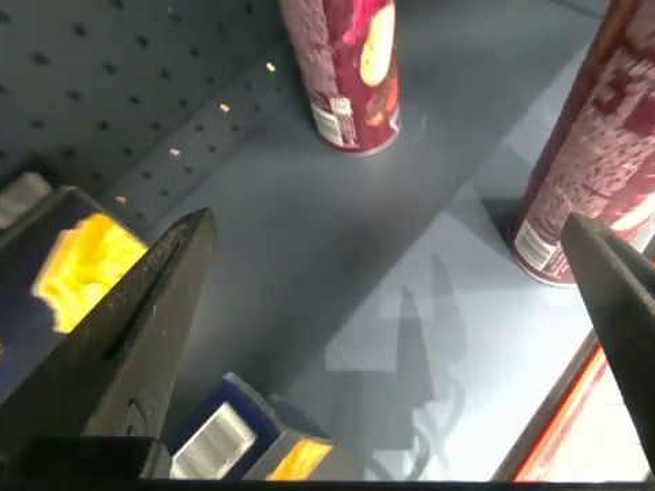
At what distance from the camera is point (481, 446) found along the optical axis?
0.793 feet

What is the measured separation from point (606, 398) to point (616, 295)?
203mm

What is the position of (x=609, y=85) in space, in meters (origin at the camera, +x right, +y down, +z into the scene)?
(0.101, -0.057, 0.153)

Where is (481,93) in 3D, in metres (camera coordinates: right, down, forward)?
(0.126, -0.124, 0.356)

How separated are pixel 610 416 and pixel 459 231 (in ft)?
0.472

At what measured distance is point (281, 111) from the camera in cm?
37.1

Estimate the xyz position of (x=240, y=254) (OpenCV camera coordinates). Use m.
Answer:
(-0.060, 0.006, 0.316)

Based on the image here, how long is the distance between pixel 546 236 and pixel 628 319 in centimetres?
15.9

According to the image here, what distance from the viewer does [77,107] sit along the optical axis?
0.253m

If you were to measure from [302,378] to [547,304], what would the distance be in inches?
6.37

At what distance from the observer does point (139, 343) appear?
0.083 meters

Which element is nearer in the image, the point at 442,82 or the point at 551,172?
the point at 551,172

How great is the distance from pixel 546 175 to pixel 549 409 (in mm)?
137

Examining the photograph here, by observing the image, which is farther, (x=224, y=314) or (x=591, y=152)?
(x=224, y=314)

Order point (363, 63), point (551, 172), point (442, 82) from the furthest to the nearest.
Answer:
point (442, 82), point (363, 63), point (551, 172)

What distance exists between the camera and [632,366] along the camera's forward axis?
9.0cm

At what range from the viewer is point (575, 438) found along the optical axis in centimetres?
24.3

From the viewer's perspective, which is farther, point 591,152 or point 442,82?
point 442,82

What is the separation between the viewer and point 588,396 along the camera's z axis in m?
0.251

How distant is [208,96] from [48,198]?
12.8 cm

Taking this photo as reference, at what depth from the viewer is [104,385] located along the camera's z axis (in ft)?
0.240

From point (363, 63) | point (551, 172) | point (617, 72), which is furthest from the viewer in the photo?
point (363, 63)

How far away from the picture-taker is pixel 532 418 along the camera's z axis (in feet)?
0.814
